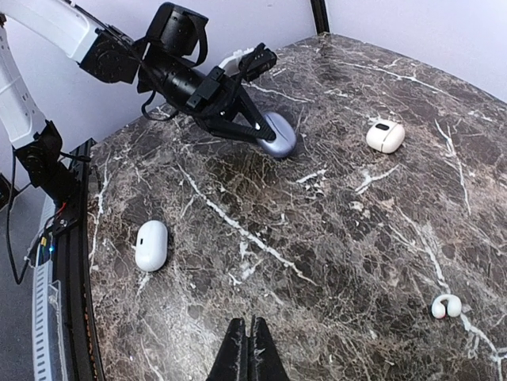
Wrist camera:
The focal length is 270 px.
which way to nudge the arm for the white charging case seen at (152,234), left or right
The answer is left.
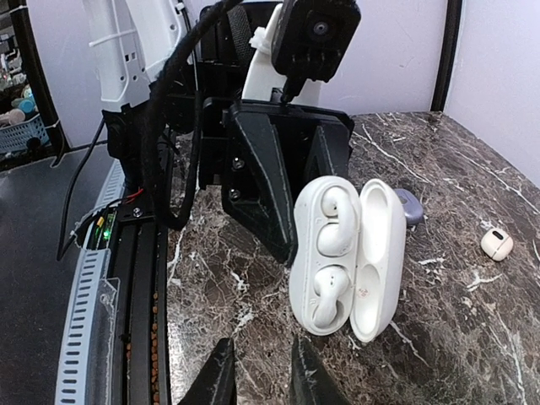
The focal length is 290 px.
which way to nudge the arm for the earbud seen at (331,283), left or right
The answer is right.
